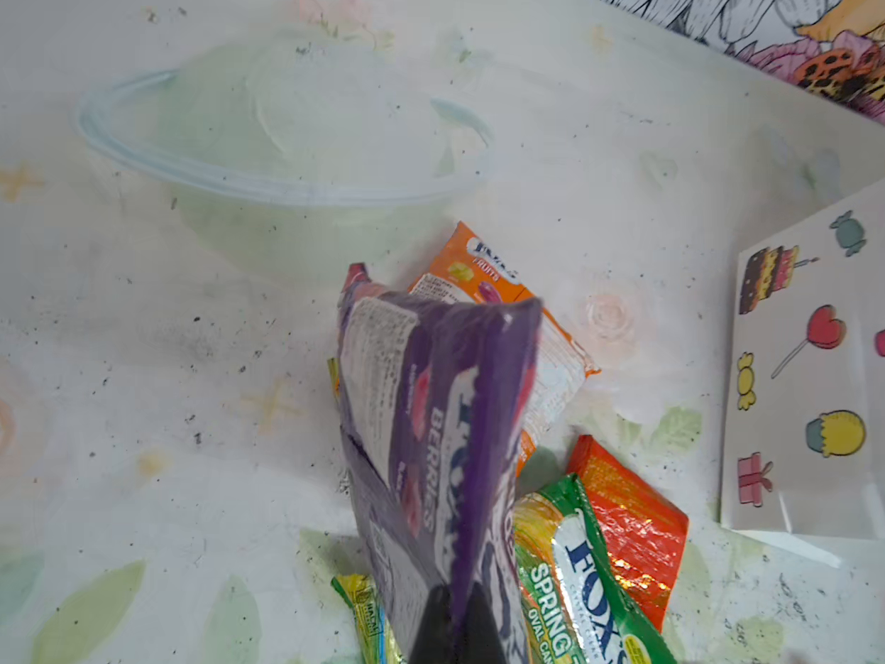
whats the distance gripper tips -> the small red-orange foil packet located at (634, 522)
(A) 4 in
(B) 9 in
Answer: B
Estimate the camera's range to the crinkly purple packet located at (442, 433).
(A) 18 in
(B) 8 in
(C) 38 in
(D) 4 in
Answer: D
